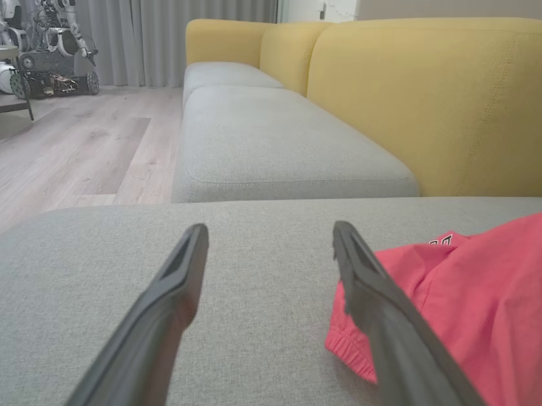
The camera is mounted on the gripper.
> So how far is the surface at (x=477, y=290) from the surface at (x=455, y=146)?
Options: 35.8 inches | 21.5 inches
21.5 inches
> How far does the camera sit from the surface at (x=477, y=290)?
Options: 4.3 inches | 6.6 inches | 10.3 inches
10.3 inches
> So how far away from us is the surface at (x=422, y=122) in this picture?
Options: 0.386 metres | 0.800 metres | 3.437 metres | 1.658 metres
0.800 metres
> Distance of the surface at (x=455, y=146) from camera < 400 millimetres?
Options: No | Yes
No
